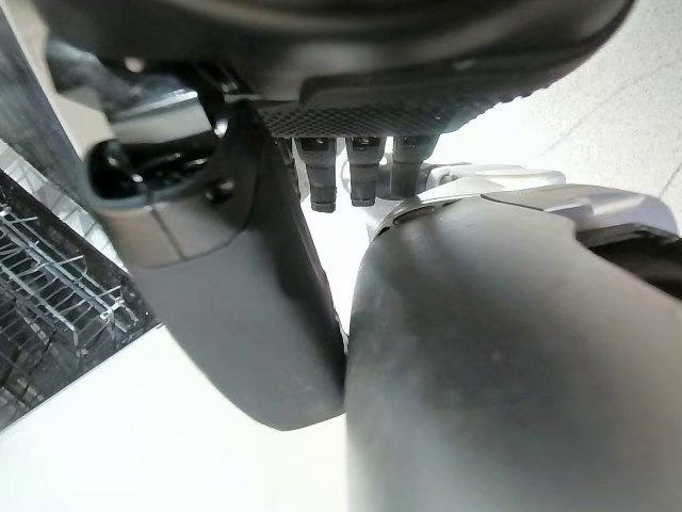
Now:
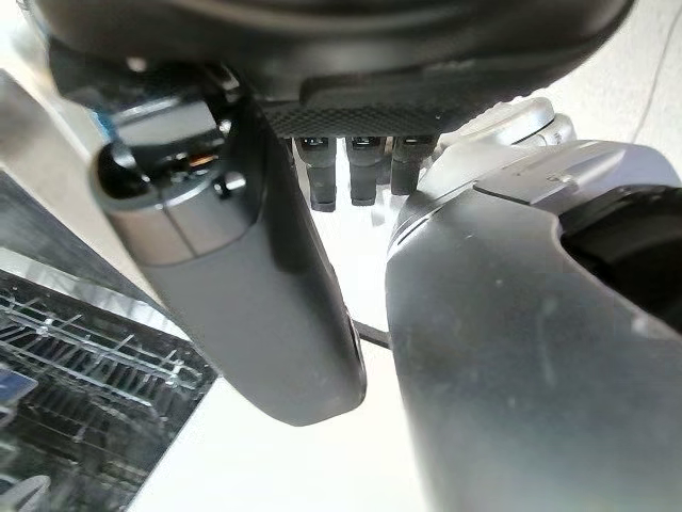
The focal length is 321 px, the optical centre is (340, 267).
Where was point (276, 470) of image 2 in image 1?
[179, 439]
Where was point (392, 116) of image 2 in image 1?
on the gripper
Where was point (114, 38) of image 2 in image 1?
on the gripper
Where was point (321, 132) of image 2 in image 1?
on the gripper
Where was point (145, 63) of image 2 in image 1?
on the gripper
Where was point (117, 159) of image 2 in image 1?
on the gripper
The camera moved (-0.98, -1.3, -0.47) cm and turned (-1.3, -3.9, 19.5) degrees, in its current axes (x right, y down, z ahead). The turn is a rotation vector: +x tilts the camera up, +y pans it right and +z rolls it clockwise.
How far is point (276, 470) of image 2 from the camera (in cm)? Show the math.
Match in image 1: (179, 439)
Lens distortion: small
Corrected for the turn = (179, 439) rotated by (1.3, 3.9, -19.5) degrees = (269, 464)
Shift in x = 269 - 276 = -7 px, too small to triangulate
Depth: about 46.9 cm
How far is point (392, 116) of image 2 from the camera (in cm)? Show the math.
Match in image 1: it moves with the camera, so can't triangulate
Depth: about 6.8 cm
